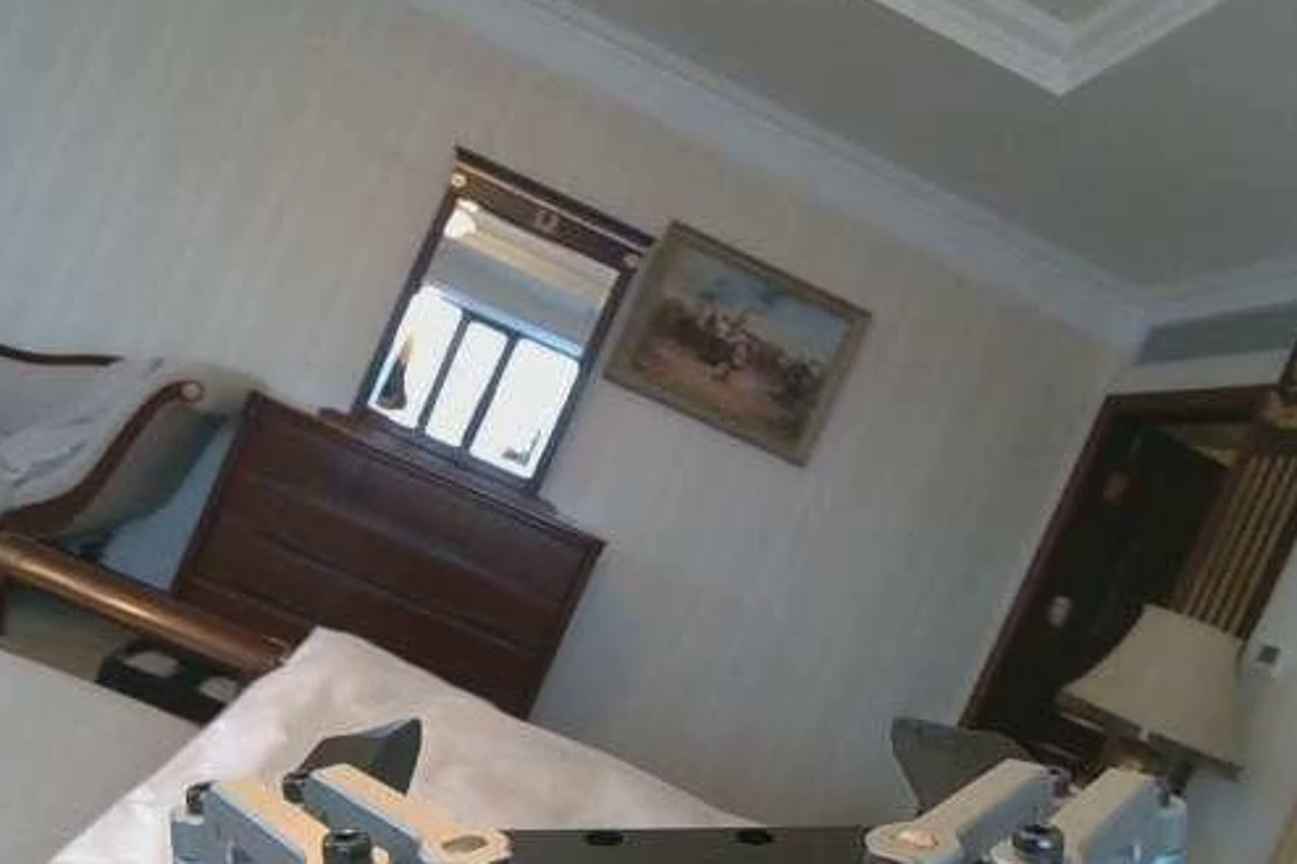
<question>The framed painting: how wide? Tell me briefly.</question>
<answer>The framed painting is approximately 0.8 metres in width.</answer>
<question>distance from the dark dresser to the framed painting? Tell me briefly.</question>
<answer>The distance separating the dark dresser and the framed painting is roughly 1.5 metres.</answer>
